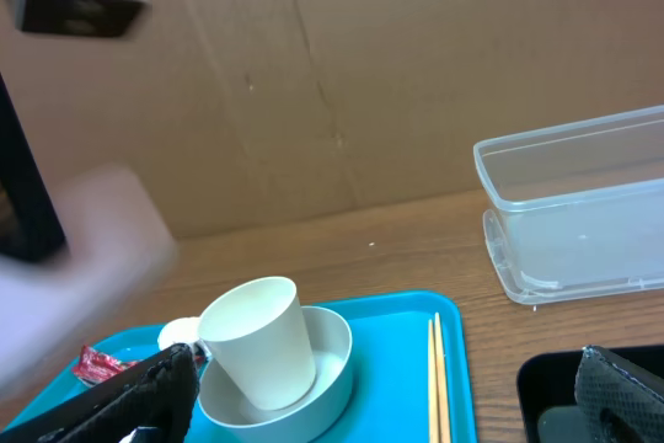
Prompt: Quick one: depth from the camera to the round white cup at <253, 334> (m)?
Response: 0.273 m.

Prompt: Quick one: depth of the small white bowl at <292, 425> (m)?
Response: 0.268 m.

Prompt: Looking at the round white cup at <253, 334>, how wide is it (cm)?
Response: 6.8 cm.

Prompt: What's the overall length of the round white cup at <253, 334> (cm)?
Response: 10.0 cm.

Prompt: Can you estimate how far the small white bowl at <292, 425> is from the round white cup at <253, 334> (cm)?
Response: 6.6 cm.

